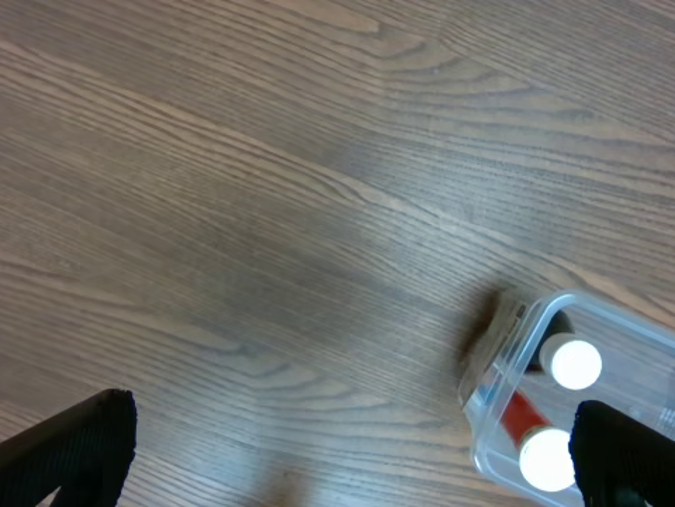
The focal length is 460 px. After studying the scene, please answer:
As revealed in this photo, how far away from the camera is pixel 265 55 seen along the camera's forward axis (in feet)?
1.190

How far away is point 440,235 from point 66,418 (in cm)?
32.3

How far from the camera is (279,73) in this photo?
0.363 meters

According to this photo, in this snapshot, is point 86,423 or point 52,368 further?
point 52,368

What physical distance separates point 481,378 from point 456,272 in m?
0.086

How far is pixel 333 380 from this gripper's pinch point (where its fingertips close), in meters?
0.295

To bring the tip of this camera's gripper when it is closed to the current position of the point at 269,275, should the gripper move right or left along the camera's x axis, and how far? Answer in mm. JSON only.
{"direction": "left", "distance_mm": 58}

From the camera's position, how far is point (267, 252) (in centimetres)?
37.4

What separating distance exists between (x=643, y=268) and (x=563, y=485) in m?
0.217

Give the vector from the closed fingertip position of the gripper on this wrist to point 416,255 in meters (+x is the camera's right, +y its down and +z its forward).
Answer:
(0.063, -0.032, 0.277)

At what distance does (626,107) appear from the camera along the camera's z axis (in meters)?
0.359

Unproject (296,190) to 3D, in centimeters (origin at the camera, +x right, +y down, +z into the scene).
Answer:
(-3.3, -5.0, 37.0)

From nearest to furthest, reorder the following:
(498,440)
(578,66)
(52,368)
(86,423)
(86,423)
(498,440)
(578,66)
(52,368)

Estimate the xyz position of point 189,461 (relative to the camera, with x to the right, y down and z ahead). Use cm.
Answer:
(-12.6, 17.6, 39.0)

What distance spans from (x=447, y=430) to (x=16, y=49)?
1.530ft

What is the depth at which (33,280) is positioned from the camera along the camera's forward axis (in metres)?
0.381

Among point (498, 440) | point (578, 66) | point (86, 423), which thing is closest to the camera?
point (86, 423)

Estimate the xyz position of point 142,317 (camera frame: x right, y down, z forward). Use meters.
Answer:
(-0.160, 0.053, 0.381)

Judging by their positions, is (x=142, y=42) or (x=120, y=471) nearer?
(x=120, y=471)

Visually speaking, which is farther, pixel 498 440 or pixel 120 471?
pixel 498 440

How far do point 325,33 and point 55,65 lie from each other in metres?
0.216

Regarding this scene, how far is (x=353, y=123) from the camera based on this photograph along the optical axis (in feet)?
1.197

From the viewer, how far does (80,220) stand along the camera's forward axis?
0.376 meters

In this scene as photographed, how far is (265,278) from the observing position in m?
0.376

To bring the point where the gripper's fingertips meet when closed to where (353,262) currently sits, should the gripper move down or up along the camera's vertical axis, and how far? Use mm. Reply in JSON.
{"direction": "up", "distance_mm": 27}

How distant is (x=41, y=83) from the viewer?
369 mm

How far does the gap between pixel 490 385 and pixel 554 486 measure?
0.075 meters
